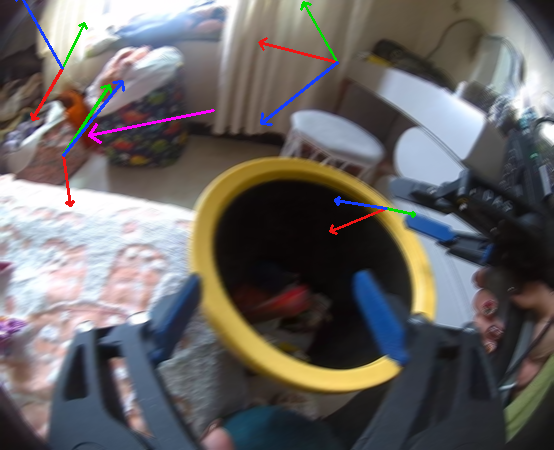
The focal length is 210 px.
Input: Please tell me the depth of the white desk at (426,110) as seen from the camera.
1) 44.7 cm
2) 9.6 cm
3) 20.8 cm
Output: 1
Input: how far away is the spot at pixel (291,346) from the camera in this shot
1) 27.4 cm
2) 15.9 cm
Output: 1
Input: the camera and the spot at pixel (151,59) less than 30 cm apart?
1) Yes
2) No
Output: 2
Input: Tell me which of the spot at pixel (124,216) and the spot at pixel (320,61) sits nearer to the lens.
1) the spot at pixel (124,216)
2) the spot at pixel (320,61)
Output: 1
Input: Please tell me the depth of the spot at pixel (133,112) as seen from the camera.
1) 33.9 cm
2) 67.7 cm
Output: 2
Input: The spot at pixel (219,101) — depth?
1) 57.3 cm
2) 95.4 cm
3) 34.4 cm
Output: 2
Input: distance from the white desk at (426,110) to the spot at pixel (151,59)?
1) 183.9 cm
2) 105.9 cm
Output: 2
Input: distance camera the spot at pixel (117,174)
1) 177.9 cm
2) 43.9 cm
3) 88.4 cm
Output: 3
